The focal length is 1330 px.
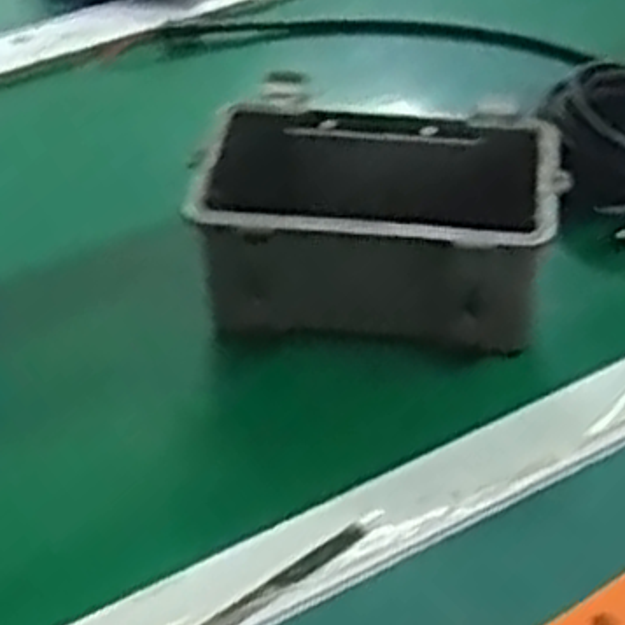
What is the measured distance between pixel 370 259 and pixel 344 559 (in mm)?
139

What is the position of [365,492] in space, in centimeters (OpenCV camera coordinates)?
(2.3, 7.9, 59.3)

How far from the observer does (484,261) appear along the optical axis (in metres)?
0.60

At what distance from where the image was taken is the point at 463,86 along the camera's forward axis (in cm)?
86.7

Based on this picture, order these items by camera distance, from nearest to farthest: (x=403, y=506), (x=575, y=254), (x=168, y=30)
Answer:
1. (x=403, y=506)
2. (x=575, y=254)
3. (x=168, y=30)

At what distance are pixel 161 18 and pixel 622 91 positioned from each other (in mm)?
302

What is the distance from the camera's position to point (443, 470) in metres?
0.60

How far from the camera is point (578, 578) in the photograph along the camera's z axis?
0.70 meters

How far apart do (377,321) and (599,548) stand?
0.579 ft

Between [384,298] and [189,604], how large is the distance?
176 millimetres

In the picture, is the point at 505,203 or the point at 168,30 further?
the point at 168,30

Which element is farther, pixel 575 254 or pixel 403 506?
pixel 575 254

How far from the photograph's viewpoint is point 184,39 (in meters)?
0.87

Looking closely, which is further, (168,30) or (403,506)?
(168,30)

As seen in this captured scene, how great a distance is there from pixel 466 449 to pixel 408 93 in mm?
349

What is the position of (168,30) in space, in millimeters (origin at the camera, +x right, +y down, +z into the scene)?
(-93, -183, 855)

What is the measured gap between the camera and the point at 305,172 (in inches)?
25.30

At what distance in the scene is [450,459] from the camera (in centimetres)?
60.0

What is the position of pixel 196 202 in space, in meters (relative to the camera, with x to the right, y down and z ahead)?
(-0.055, -0.053, 0.636)

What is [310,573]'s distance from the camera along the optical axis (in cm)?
56.1

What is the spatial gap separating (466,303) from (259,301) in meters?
0.10

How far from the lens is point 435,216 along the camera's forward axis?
605 mm

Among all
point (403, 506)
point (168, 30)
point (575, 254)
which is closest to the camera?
point (403, 506)
